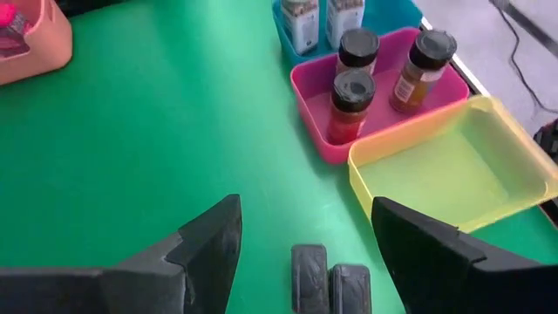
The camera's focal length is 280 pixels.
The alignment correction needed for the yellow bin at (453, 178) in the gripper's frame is 20.2cm right and 9.0cm down.
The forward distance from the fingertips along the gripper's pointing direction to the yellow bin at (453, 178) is 22.5cm.
